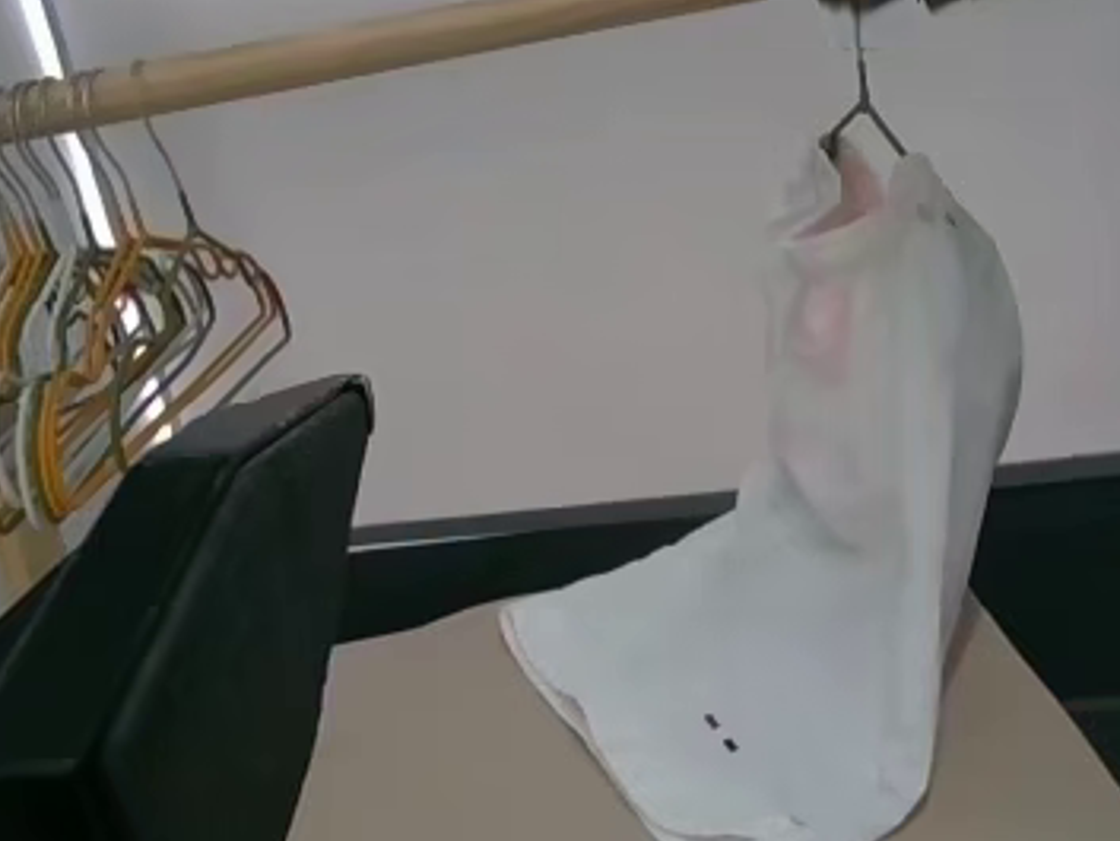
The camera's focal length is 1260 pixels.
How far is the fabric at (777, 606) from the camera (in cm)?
54.9
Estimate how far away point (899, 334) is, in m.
0.57
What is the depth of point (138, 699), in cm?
6.3
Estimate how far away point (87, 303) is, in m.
0.66
